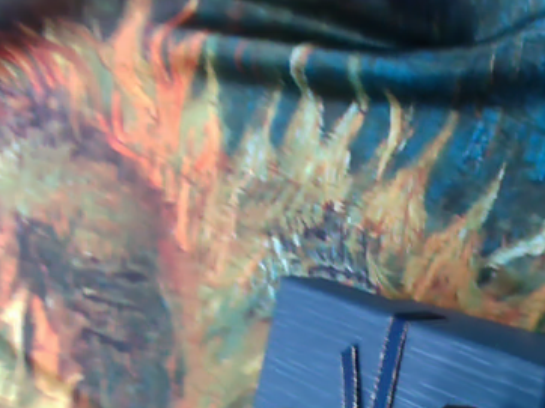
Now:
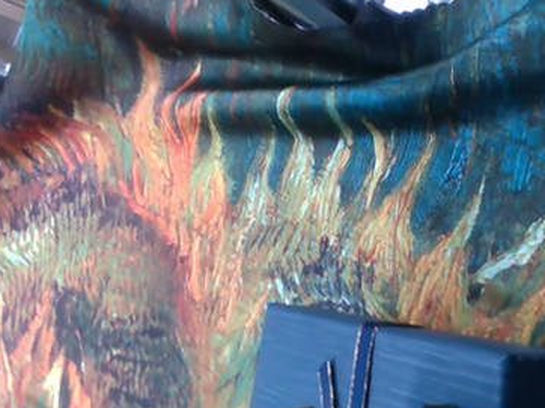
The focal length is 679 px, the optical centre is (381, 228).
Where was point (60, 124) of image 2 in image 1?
[29, 42]
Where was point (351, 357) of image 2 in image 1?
[378, 346]
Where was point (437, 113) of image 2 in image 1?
[466, 94]
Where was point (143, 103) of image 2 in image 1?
[128, 31]
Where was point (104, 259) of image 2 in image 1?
[77, 194]
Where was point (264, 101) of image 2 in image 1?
[275, 54]
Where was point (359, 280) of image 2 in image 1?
[363, 250]
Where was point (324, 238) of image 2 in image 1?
[329, 203]
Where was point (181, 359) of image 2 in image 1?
[163, 306]
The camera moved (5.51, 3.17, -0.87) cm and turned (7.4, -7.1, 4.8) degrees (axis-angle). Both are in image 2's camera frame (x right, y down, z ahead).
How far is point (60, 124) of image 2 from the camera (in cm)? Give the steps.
Match in image 1: (29, 42)
Lens distortion: small
Corrected for the turn = (29, 42) rotated by (-7.4, 7.1, -4.8) degrees = (127, 165)
Parallax in x = 127 - 60 = 67 px
Pixels from centre = 127 - 381 = -254 px
Depth = (focal length * move right - pixels from centre * move ahead) / parallax = (679 * 5.51 - (-254) * (-0.87)) / 67 = (3741.29 - 220.98) / 67 = 3520.31 / 67 = 52.5 cm
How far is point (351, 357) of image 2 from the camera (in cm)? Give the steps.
Match in image 1: (378, 346)
Lens distortion: small
Corrected for the turn = (378, 346) rotated by (-7.4, 7.1, -4.8) degrees = (478, 437)
Parallax in x = 478 - 351 = 127 px
Pixels from centre = 478 - 381 = 97 px
Depth = (focal length * move right - pixels from centre * move ahead) / parallax = (679 * 5.51 - 97 * (-0.87)) / 127 = (3741.29 - (-84.39)) / 127 = 3825.68 / 127 = 30.1 cm
